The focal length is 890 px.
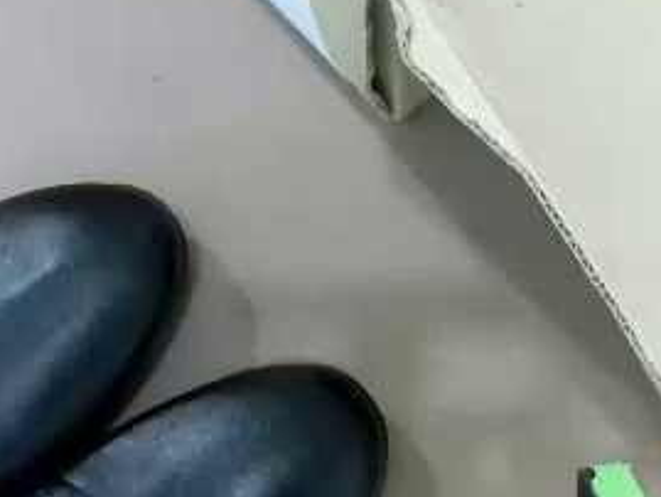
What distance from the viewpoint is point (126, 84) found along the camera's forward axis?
26.4 centimetres

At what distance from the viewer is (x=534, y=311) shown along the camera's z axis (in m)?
0.246

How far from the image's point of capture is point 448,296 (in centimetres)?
24.8

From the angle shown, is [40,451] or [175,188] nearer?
[40,451]

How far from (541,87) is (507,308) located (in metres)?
0.111

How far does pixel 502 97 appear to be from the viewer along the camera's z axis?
0.469 feet

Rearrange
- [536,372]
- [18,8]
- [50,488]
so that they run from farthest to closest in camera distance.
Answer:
1. [18,8]
2. [536,372]
3. [50,488]

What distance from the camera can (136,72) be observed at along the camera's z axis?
264 mm

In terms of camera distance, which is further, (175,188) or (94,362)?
(175,188)

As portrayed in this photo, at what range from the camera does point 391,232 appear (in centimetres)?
25.2

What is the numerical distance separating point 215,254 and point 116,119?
52 millimetres

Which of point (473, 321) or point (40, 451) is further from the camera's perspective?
point (473, 321)

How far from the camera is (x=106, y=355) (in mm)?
226

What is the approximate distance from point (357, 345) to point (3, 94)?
0.136 m

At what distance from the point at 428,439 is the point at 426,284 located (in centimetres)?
4.3

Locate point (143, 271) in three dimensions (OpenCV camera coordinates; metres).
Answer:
(-0.049, 0.006, 0.231)

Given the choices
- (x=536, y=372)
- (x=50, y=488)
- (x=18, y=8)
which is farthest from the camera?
(x=18, y=8)

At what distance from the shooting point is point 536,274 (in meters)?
0.247

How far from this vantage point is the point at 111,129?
10.34 inches

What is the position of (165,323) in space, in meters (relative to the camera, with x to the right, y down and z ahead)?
(-0.044, 0.020, 0.238)

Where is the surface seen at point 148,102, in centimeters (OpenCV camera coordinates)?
(-5.4, -4.4, 26.3)

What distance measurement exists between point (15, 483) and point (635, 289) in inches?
6.19

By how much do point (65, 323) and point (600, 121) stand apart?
0.141 m
